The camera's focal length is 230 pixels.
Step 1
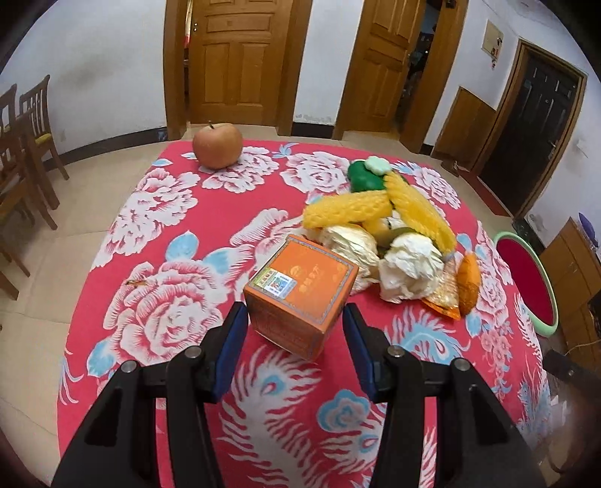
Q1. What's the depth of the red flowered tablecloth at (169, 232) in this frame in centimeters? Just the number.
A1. 21.1

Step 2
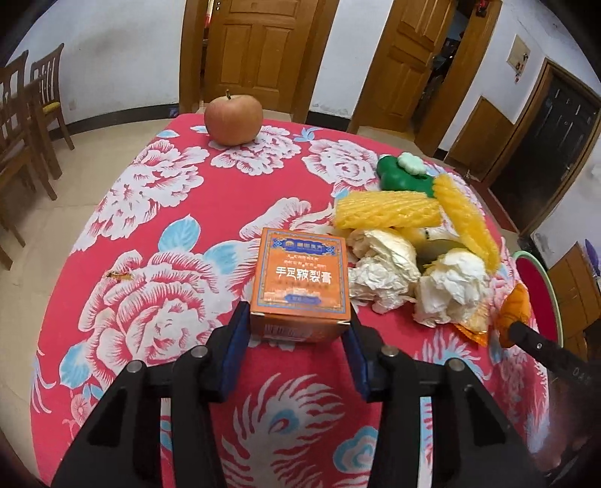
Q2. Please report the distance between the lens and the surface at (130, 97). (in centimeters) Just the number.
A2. 113.2

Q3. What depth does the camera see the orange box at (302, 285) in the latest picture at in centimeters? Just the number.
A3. 10.1

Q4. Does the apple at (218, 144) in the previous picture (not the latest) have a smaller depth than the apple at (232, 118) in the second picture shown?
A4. no

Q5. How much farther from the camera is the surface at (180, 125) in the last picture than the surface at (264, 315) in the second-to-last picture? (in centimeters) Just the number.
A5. 16.1

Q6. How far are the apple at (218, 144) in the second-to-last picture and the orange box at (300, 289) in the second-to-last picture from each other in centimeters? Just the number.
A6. 23.8

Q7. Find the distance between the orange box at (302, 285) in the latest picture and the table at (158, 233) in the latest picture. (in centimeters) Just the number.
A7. 12.8

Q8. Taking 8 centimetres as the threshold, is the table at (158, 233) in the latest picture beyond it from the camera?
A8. yes

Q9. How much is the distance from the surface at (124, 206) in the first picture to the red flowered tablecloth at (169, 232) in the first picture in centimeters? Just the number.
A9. 9.1

